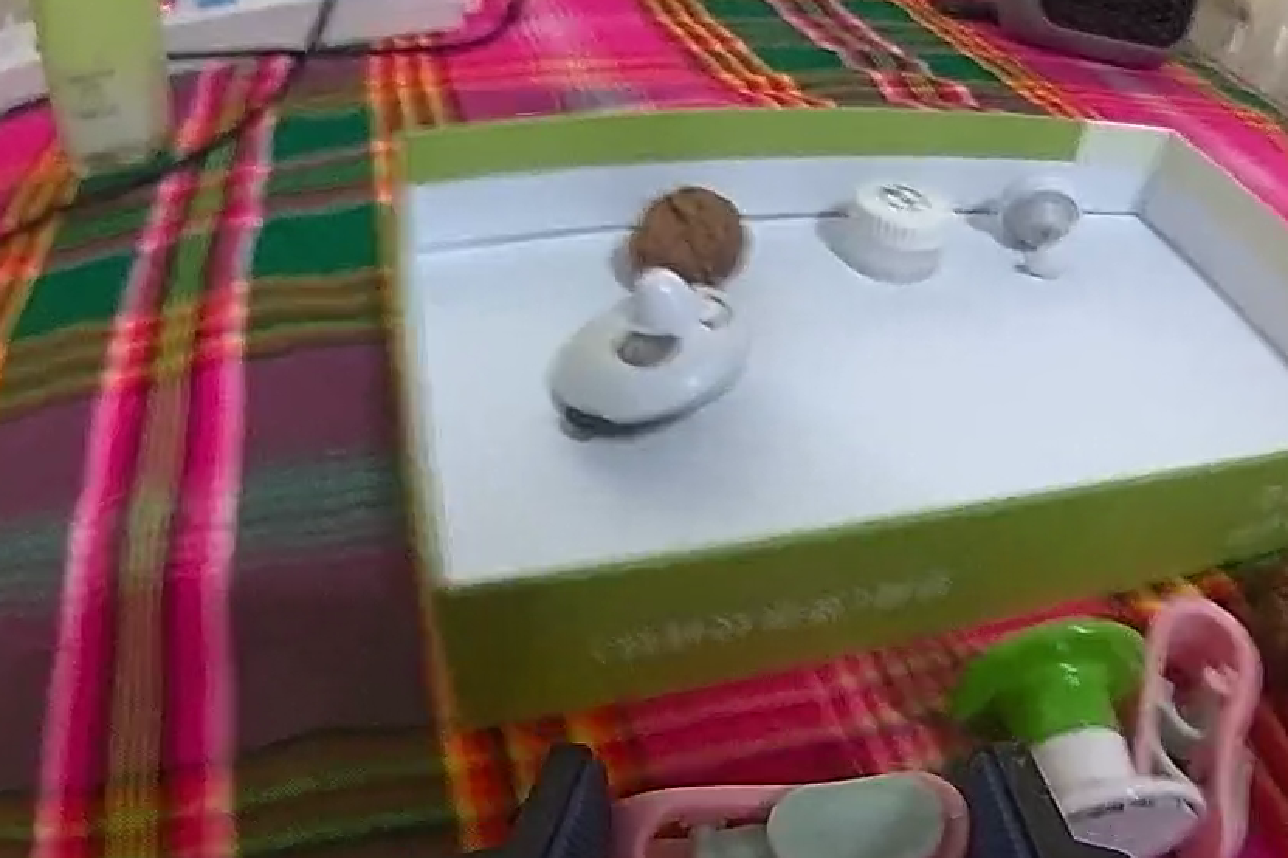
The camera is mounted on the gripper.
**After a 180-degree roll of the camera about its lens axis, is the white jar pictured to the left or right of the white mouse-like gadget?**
left

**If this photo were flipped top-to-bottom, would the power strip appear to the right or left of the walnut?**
left

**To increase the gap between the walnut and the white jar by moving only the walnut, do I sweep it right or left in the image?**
left

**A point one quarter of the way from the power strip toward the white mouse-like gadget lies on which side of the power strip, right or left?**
right

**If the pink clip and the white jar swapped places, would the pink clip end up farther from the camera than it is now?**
yes

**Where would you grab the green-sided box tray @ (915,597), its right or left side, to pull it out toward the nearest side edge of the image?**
right

